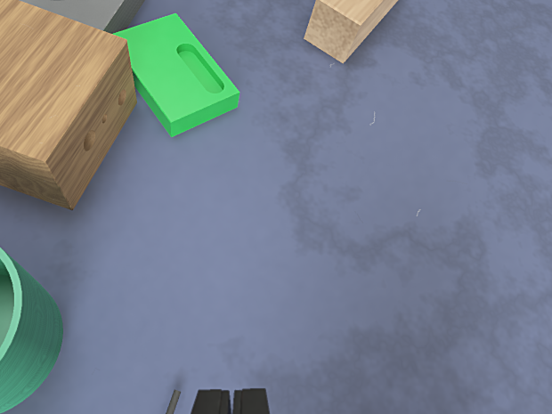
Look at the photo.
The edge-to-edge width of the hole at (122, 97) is 0.010 m.
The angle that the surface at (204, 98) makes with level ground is 0°.
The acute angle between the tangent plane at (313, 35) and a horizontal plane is 90°.
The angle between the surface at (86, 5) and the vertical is 90°.
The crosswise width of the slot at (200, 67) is 0.014 m.
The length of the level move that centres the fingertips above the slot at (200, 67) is 0.207 m.
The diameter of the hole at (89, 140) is 0.012 m.
